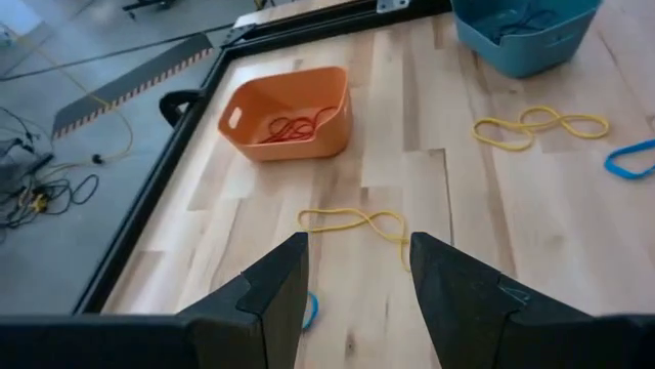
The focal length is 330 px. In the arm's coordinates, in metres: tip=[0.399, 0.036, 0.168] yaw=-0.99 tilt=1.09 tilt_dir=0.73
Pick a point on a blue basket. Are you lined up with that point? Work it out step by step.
Blue basket: at (519, 44)
Going straight down, the gripper lands: below the picture
Offset right in the picture ≈ 0.159 m
Offset up in the picture ≈ 0.276 m
Picture right, in the arm's axes = (cos(yaw), sin(yaw)) = (cos(-0.99), sin(-0.99)) = (0.549, -0.836)
Picture up, in the arm's axes = (-sin(yaw), cos(yaw)) = (0.836, 0.549)
Move = offset right * picture right + offset up * picture up = 0.159 * (0.549, -0.836) + 0.276 * (0.836, 0.549) = (0.318, 0.019) m
Target = tip + move = (0.399, 0.036) + (0.318, 0.019) = (0.717, 0.055) m
Distance to move = sqrt(0.318^2 + 0.019^2) = 0.319 m
Lined up (within 0.02 m)? 0.319 >= 0.02, so no
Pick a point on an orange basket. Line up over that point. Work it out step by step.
Orange basket: at (285, 121)
Going straight down, the gripper lands: below the picture
Offset right in the picture ≈ -0.120 m
Offset up in the picture ≈ 0.304 m
Picture right, in the arm's axes = (cos(yaw), sin(yaw)) = (cos(-0.99), sin(-0.99)) = (0.549, -0.836)
Picture up, in the arm's axes = (-sin(yaw), cos(yaw)) = (0.836, 0.549)
Move = offset right * picture right + offset up * picture up = -0.120 * (0.549, -0.836) + 0.304 * (0.836, 0.549) = (0.188, 0.267) m
Target = tip + move = (0.399, 0.036) + (0.188, 0.267) = (0.587, 0.303) m
Distance to move = sqrt(0.188^2 + 0.267^2) = 0.327 m
Already lined up (within 0.02 m)? 0.327 >= 0.02, so no
